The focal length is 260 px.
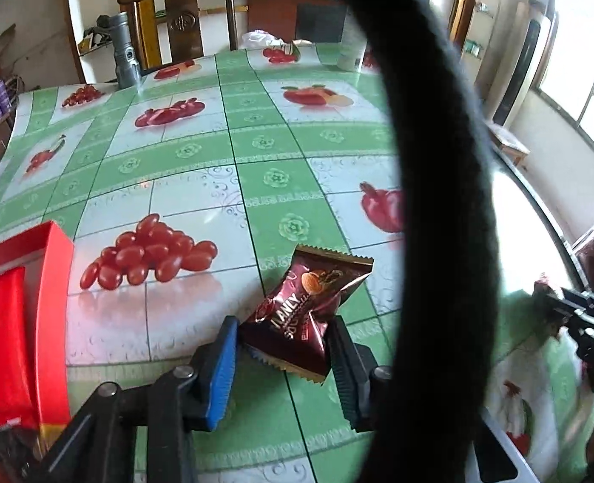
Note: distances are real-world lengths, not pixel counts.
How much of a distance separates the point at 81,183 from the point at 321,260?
0.752 ft

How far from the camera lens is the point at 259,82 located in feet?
1.058

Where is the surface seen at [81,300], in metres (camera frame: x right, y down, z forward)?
(-0.134, 0.034, 0.119)

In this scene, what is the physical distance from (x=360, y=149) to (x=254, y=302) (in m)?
0.176

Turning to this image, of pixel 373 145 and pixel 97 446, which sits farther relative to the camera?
pixel 373 145

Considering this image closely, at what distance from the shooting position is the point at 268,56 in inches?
15.76

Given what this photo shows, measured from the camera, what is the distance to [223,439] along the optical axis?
92mm

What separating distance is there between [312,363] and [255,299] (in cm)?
5.1

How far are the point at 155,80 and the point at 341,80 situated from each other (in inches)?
12.37

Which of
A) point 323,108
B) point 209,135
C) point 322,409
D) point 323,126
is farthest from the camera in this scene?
point 323,108

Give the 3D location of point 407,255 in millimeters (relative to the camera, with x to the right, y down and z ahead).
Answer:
(74, 9, 164)

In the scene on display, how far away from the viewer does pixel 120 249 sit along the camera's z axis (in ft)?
0.470

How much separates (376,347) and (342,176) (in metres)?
0.133

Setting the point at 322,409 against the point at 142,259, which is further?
the point at 142,259

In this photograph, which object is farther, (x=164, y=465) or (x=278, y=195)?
(x=278, y=195)

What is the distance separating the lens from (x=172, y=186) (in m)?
0.181

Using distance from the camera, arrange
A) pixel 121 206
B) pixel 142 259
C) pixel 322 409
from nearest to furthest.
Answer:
pixel 322 409, pixel 142 259, pixel 121 206

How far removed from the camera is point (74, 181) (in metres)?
0.183

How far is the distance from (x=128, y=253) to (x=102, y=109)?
32.0 centimetres

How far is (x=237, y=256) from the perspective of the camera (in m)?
0.151

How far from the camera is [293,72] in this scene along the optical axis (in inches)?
14.21

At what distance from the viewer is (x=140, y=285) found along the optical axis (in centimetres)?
13.2

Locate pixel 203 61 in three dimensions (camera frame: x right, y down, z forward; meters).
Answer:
(-0.166, -0.337, 0.380)
